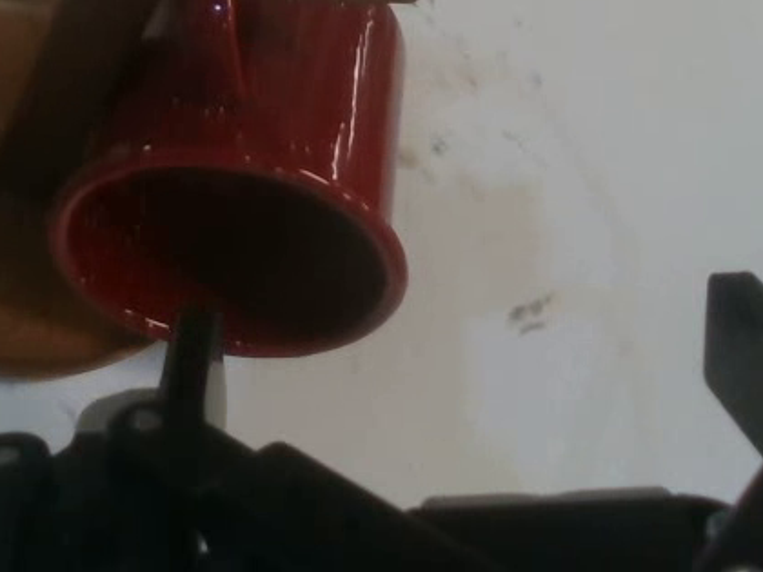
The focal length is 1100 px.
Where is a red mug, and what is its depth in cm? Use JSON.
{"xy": [233, 191], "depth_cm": 37.1}
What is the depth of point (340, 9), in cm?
30.8
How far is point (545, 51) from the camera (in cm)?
51.4
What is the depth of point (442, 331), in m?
0.421
